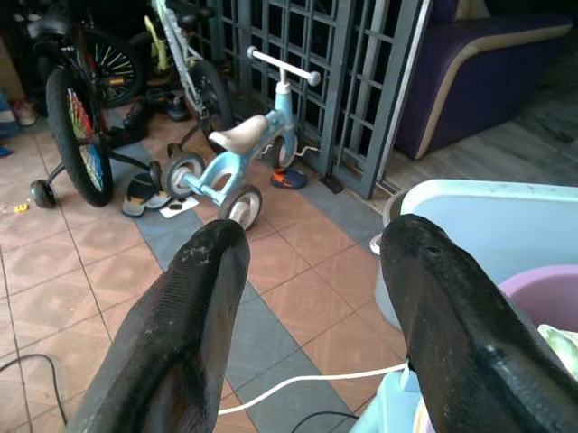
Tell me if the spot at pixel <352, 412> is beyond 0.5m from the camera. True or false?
True
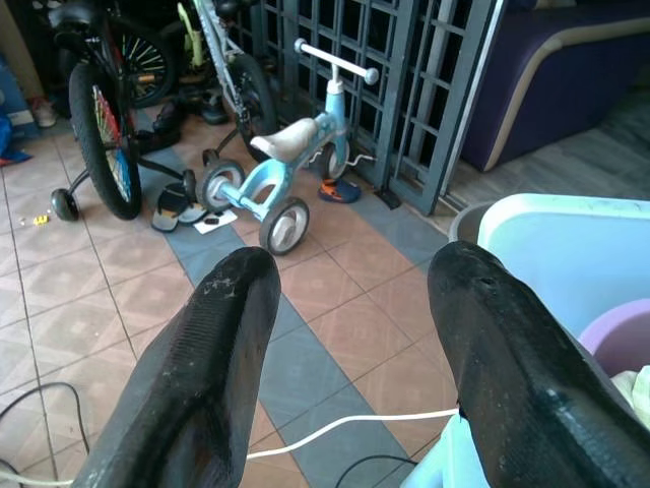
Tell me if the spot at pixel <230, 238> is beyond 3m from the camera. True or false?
False
